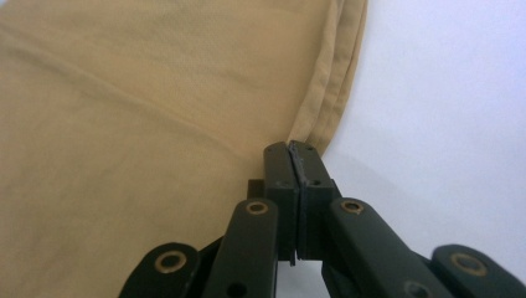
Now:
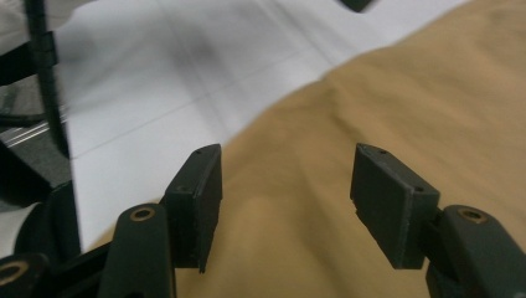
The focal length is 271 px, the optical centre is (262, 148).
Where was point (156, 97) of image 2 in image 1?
out of view
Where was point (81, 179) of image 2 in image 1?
out of view
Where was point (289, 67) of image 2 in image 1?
out of view
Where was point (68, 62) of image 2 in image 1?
out of view
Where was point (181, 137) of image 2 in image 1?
out of view
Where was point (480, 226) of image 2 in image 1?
on the gripper
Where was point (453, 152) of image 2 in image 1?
[44, 47]
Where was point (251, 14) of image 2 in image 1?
out of view
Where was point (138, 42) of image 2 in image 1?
out of view
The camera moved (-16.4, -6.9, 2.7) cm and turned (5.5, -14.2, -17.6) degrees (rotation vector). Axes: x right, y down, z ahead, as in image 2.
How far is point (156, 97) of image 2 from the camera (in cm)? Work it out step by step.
Match in image 1: out of view, so can't triangulate
Depth ≈ 20.9 cm
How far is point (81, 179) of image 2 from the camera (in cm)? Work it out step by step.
Match in image 1: out of view, so can't triangulate
Depth ≈ 18.3 cm
